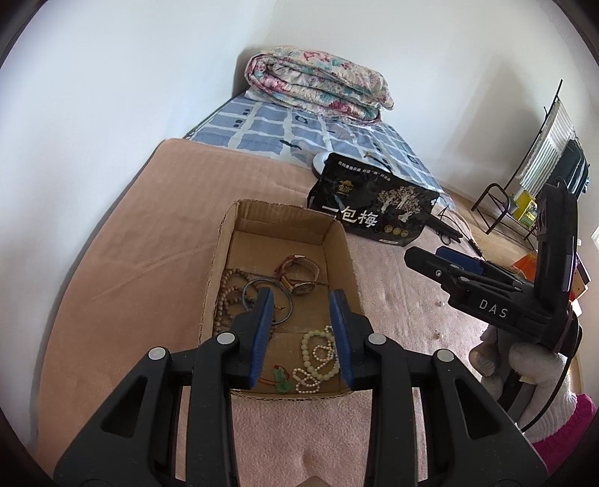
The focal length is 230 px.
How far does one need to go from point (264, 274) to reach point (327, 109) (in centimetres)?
98.1

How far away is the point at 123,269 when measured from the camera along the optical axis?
0.832 ft

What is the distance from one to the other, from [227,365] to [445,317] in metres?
0.438

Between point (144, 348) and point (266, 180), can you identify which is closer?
point (144, 348)

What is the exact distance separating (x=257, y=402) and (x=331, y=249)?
0.810 feet

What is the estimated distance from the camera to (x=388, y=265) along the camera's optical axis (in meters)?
0.414

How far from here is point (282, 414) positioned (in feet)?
0.664

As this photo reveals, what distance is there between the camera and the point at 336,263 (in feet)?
1.113

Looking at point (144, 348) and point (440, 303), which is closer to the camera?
point (144, 348)

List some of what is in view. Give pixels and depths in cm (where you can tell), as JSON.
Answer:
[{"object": "rack", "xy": [497, 221], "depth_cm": 140.3}, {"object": "black snack bag", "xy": [371, 210], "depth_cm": 41.2}, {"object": "brown-strap watch", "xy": [300, 275], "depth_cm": 33.8}, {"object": "metal bangle", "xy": [283, 315]}, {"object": "open cardboard box", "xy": [339, 240], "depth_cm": 34.6}]

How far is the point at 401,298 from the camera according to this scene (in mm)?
367

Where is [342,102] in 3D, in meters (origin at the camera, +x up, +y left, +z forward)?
(0.657, -0.206, 0.987)

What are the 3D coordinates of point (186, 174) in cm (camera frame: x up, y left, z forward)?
(12.5, 23.3, 42.2)

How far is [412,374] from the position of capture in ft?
0.200

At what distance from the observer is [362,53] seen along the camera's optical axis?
1126 mm

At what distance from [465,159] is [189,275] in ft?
7.310

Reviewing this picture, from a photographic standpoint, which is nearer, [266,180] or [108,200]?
[108,200]

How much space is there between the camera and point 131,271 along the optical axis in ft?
0.845
